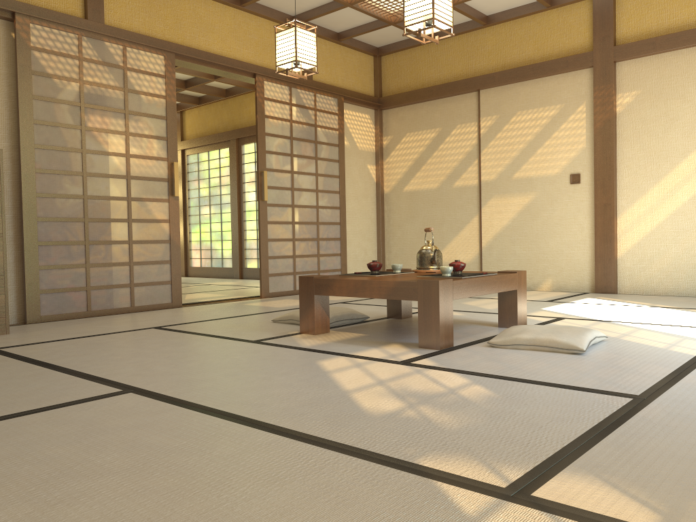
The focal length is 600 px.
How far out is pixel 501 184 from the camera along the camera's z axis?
6.62 m

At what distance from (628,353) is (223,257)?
7.89 m

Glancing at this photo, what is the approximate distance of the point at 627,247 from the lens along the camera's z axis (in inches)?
228

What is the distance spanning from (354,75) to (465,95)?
140 cm

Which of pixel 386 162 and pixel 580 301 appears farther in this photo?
pixel 386 162

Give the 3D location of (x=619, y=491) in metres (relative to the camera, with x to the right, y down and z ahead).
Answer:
(0.59, 0.50, 1.30)

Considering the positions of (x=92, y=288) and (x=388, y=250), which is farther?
(x=388, y=250)

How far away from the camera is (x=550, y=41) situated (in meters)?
6.21

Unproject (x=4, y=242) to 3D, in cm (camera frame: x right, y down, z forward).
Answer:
(-220, -12, 387)

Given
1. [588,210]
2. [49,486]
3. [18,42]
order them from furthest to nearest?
1. [588,210]
2. [18,42]
3. [49,486]

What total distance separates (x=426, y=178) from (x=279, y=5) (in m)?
2.57

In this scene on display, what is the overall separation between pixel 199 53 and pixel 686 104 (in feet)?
14.6

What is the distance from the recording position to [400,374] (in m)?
2.49

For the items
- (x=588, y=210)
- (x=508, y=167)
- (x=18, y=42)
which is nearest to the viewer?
(x=18, y=42)

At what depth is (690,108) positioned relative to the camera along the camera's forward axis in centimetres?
539

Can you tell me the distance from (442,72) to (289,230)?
2631 millimetres

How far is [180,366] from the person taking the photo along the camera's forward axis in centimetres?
275

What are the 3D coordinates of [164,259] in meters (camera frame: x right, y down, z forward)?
(-1.61, -0.01, 5.29)

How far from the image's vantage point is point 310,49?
4433mm

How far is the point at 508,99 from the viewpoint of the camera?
6.54 m

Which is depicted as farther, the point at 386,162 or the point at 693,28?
the point at 386,162

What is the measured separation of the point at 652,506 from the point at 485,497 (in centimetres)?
33

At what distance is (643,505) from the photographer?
1229 millimetres
